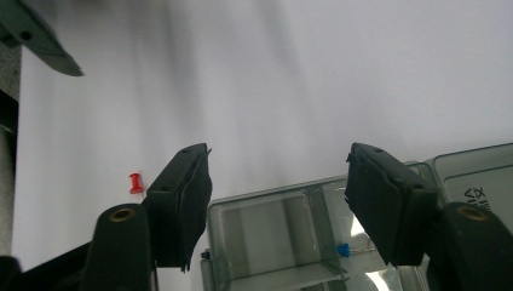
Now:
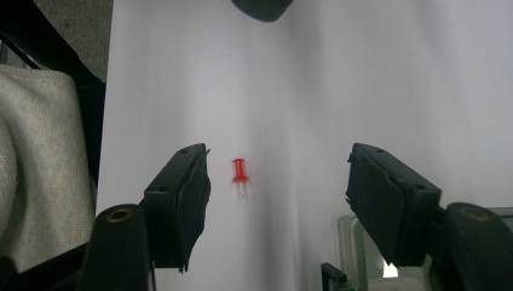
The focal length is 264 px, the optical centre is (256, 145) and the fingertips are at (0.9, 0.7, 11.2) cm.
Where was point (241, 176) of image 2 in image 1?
[137, 187]
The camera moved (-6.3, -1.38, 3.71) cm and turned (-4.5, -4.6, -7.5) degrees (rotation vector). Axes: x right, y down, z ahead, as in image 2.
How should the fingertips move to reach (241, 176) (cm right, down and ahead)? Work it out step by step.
In image 1: (137, 187)
Lens distortion: small
Without the rotation = (137, 187) rotated by (4.5, 4.6, 7.5) degrees = (159, 151)
Parallax in x = 159 - 241 = -82 px
Pixels from centre = 159 - 256 = -97 px
Depth = (focal length × move right - pixels from centre × move ahead) / parallax = (264 × (-6.3) - (-97) × 3.71) / (-82) = (-1663.2 - (-359.87)) / (-82) = -1303.33 / (-82) = 15.9 cm
Right of the camera = (x - centre x) × depth / focal length = (241 - 256) × 15.9 / 264 = -0.9 cm
Down from the camera = (y - centre y) × depth / focal length = (176 - 145) × 15.9 / 264 = 1.9 cm
Offset = (right, down, depth) - fingertips = (-0.9, 1.9, 15.9) - (0.9, 0.7, 11.2) = (-1.8, 1.2, 4.7) cm
If I closed now, would that point be between the fingertips? no
